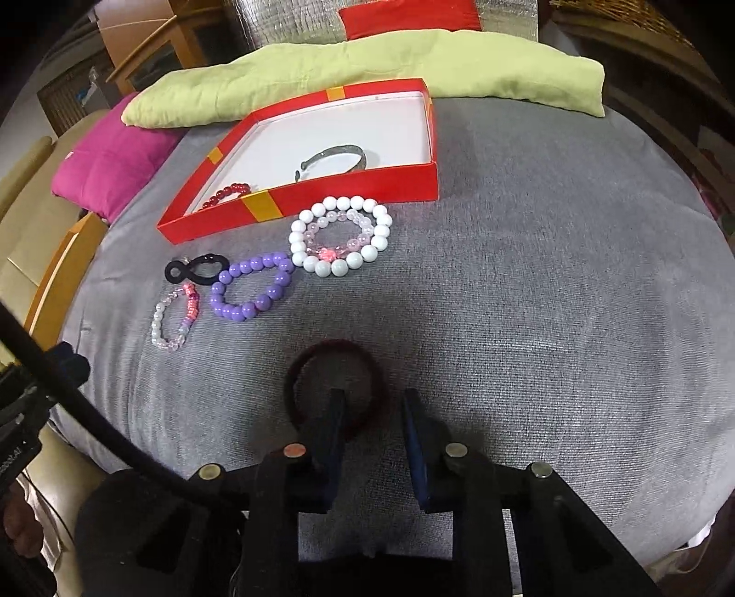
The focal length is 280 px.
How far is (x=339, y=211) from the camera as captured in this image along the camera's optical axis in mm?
184

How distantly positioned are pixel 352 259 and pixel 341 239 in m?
0.03

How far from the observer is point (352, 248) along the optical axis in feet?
0.53

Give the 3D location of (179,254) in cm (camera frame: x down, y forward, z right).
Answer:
(-6.5, 21.4, -18.1)

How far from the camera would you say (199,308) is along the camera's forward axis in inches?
6.87

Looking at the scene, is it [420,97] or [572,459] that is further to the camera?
[420,97]

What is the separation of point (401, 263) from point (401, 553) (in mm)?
149

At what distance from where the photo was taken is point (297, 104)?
316mm

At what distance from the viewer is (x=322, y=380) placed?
0.441 ft

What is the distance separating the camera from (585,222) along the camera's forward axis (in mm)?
151

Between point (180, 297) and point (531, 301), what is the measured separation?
0.24m

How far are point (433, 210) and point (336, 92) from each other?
0.974 ft

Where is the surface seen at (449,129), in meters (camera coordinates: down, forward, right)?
(-0.201, 0.234, 0.079)

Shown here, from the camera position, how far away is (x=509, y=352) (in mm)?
122

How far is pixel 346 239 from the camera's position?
0.17 meters

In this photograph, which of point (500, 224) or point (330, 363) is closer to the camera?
point (330, 363)

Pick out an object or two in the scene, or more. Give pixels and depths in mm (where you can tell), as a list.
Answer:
- grey-covered table (551, 276): 136 mm
- dark red hair tie (294, 368)
